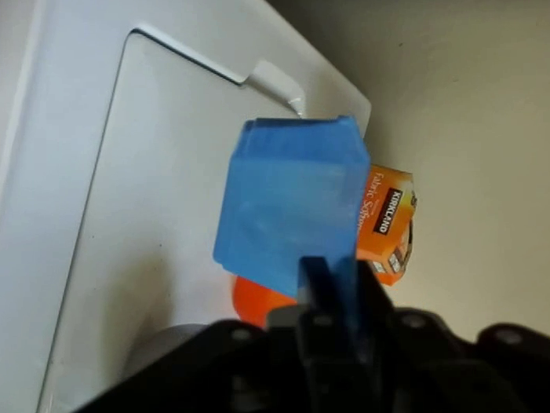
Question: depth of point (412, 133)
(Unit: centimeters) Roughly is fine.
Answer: 96

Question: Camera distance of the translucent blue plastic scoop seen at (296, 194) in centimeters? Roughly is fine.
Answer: 18

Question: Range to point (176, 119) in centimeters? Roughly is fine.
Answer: 47

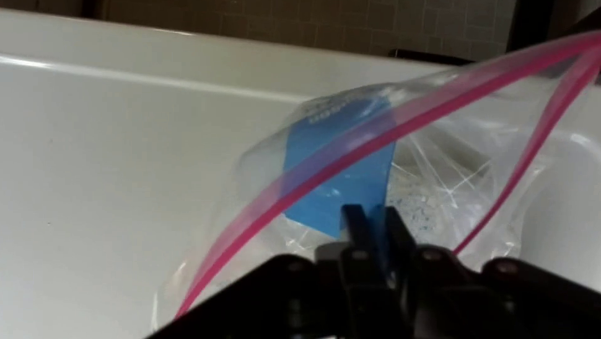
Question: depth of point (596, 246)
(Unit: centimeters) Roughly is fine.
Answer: 31

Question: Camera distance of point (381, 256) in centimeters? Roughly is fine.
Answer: 14

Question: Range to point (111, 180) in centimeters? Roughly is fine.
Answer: 32

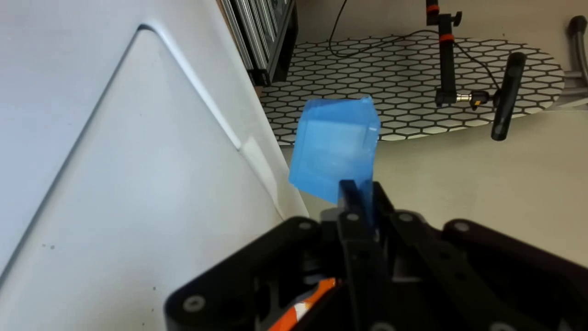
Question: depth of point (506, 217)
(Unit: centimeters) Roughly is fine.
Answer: 74

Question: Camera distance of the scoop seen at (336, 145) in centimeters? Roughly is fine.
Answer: 18

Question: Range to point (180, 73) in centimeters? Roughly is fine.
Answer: 26

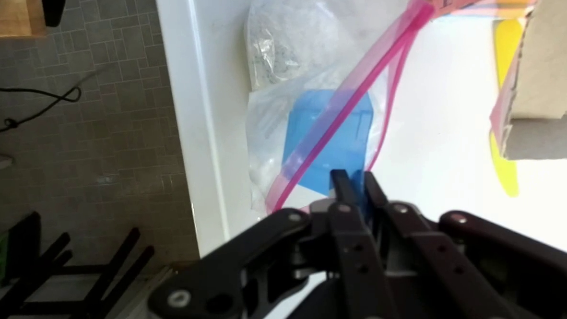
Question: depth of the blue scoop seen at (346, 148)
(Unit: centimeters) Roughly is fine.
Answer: 17

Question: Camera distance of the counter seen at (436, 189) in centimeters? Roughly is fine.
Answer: 37

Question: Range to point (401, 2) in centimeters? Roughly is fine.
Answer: 33

